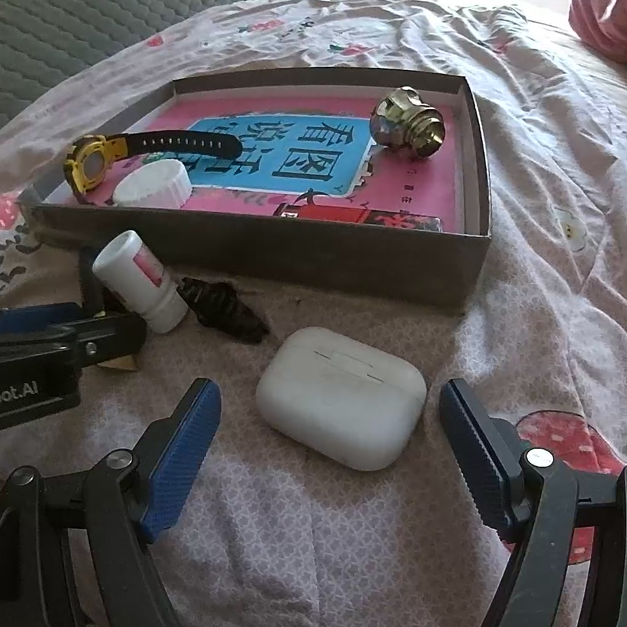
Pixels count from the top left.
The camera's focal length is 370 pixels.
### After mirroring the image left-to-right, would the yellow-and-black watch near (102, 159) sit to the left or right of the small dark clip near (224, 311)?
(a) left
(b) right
(b) right

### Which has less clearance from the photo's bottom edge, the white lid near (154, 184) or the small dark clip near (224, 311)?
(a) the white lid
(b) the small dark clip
(b) the small dark clip

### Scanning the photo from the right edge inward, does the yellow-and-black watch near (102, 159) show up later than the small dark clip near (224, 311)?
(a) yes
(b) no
(a) yes

